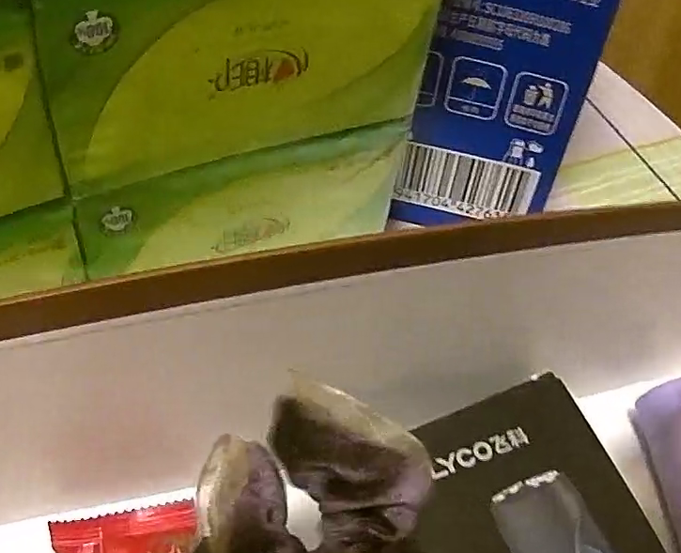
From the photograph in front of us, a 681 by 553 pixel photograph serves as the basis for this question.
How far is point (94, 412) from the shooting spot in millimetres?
188

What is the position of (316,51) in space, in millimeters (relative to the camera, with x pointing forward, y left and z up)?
(224, 8, 75)

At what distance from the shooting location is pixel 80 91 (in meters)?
0.194

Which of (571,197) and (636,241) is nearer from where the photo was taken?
(636,241)

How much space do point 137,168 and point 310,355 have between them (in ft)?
0.290

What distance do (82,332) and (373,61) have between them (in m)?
0.138

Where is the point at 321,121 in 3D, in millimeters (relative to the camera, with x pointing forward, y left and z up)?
(250, 7, 56)

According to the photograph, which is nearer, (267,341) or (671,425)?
(267,341)

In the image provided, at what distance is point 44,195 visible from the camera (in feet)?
0.705

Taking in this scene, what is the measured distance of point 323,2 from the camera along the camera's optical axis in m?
0.210

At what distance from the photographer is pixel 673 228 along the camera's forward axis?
0.207m

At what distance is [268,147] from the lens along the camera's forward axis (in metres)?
0.248

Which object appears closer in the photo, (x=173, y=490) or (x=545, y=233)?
(x=545, y=233)

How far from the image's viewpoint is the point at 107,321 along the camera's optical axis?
164 mm

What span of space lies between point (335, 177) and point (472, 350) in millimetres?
94

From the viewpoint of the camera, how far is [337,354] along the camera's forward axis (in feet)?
0.659

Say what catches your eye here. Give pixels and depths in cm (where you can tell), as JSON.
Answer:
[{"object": "box", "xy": [234, 294], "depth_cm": 17.1}, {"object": "dark purple fuzzy scrunchie", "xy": [318, 529]}]

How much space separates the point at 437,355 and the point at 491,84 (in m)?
0.131
